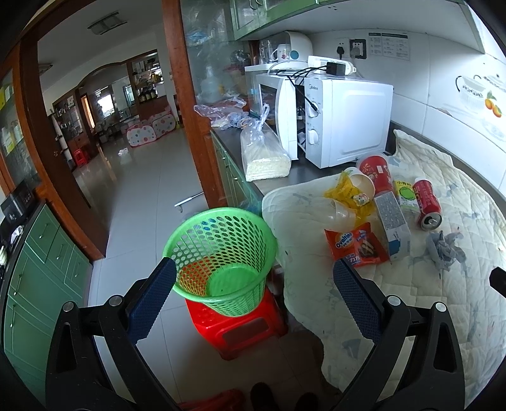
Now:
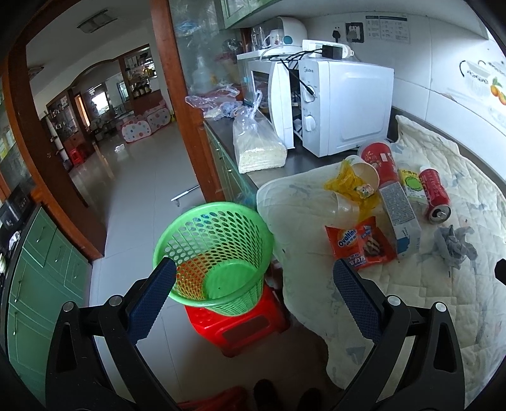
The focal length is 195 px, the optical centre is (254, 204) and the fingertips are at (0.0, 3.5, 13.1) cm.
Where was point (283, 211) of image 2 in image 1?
[287, 216]
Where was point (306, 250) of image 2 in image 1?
[307, 252]
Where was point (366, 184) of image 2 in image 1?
[362, 193]
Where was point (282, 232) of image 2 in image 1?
[285, 236]
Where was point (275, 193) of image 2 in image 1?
[280, 200]
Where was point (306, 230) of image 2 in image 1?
[307, 233]
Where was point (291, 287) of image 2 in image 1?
[292, 288]
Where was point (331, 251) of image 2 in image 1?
[329, 252]
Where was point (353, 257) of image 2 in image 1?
[349, 257]
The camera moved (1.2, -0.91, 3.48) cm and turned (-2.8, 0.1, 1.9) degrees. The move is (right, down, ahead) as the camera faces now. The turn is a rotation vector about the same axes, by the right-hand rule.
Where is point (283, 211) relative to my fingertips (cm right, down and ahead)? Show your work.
Match in image 1: (287, 216)
Lens distortion: small
Corrected for the turn = (287, 216) rotated by (2.8, -0.1, -1.9) degrees = (287, 205)
Shift in y = 205 - 211 = -6 px, too small to triangulate
Depth ~ 35.3 cm
Right of the camera = (x - centre x) * depth / focal length = (283 - 254) * 35.3 / 195 = 5.2 cm
Down from the camera = (y - centre y) * depth / focal length = (211 - 204) * 35.3 / 195 = 1.3 cm
Offset = (right, down, depth) - fingertips = (5.2, 1.3, 35.3) - (0.0, 3.5, 13.1) = (5.2, -2.2, 22.2) cm
Between the fingers? no
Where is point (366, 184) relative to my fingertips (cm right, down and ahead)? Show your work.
Match in image 1: (362, 193)
Lens distortion: too large to triangulate
Depth ~ 28.6 cm
Right of the camera ~ 18.5 cm
Down from the camera ~ -3.4 cm
Offset = (right, down, depth) - fingertips = (18.5, -3.4, 28.6) - (0.0, 3.5, 13.1) = (18.5, -6.9, 15.5) cm
Between the fingers? no
